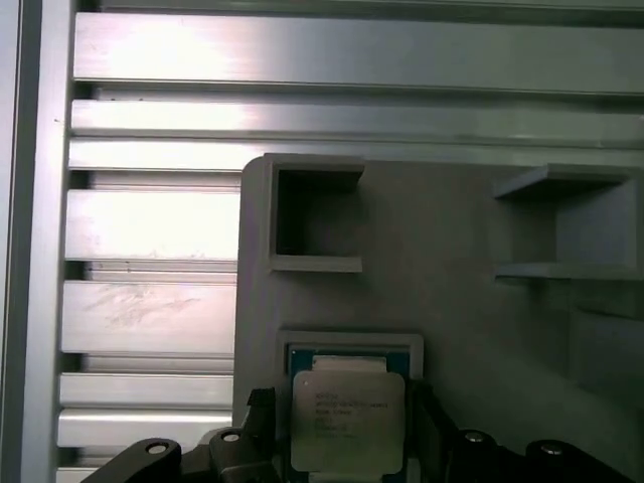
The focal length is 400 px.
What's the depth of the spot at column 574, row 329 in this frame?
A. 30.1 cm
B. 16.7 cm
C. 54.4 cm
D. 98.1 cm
B
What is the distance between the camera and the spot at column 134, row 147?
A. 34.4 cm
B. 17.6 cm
B
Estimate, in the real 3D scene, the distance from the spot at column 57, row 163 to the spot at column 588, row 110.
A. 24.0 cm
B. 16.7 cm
A
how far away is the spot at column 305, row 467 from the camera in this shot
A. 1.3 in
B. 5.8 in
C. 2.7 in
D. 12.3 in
B
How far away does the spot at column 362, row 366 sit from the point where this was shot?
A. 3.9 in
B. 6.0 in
B
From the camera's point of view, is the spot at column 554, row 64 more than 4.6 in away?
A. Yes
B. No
A
